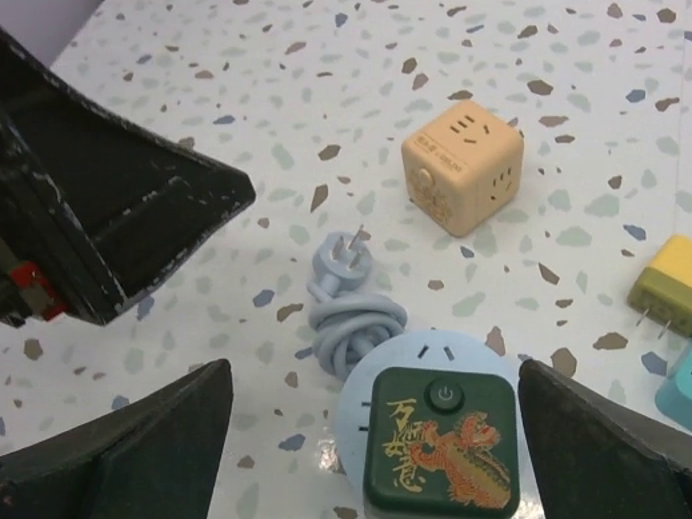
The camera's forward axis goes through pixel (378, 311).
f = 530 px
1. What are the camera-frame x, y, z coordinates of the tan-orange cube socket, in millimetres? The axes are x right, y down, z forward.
(52, -92, 314)
